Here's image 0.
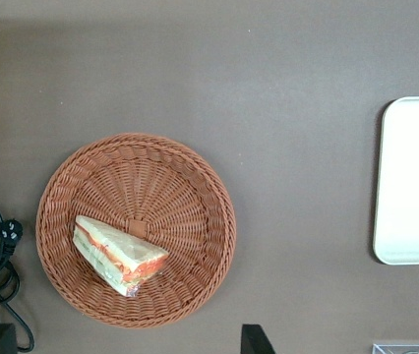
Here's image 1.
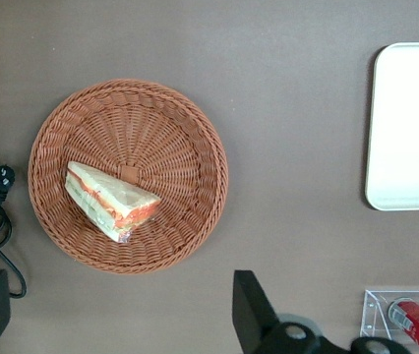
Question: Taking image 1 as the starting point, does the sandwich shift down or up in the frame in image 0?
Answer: Down.

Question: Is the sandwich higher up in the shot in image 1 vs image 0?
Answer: Yes.

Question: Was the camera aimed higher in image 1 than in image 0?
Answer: No.

